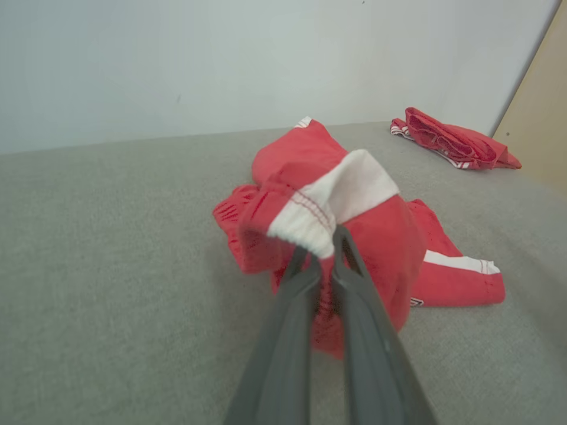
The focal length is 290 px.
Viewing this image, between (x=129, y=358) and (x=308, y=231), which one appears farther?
(x=129, y=358)

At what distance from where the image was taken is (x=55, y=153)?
1.007ft

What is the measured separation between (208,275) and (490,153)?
42.3 centimetres

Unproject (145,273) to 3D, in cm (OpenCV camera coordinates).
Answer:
(-8.6, 3.9, 19.0)

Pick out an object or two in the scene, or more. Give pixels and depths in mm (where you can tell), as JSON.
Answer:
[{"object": "white band", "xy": [344, 189]}, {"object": "cushion", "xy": [84, 266], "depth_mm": 189}]

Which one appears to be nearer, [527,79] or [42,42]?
[42,42]

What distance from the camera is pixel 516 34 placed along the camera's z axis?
2.788 ft

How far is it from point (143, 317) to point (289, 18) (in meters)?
0.553

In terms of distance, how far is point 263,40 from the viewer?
51.8 cm

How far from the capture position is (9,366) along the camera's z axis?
0.466 ft

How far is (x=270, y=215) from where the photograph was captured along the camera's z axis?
90 millimetres

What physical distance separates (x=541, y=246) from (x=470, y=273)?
0.152m

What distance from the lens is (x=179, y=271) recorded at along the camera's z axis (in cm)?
19.3

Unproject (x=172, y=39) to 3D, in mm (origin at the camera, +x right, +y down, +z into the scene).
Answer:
(-176, -274, 458)

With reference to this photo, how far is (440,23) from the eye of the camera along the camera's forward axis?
0.681 meters

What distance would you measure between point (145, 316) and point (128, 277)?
0.032 meters

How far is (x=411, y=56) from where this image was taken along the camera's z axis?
27.50 inches

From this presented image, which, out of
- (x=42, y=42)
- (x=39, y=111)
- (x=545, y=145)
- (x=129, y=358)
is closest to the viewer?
(x=129, y=358)
